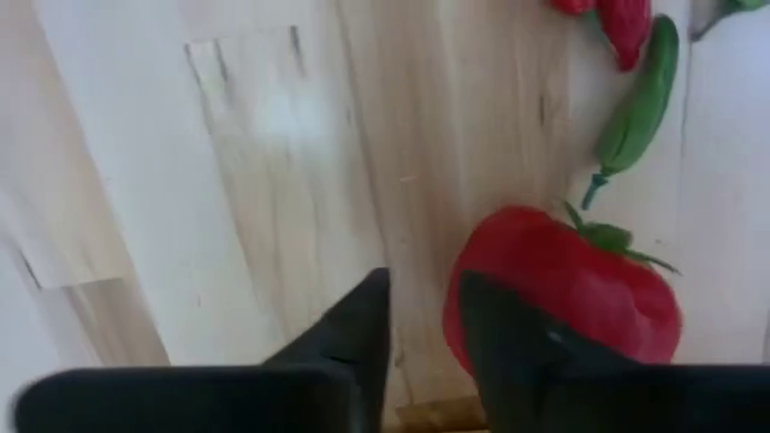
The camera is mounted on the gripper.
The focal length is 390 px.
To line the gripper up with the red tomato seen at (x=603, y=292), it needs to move 5.1 cm right.
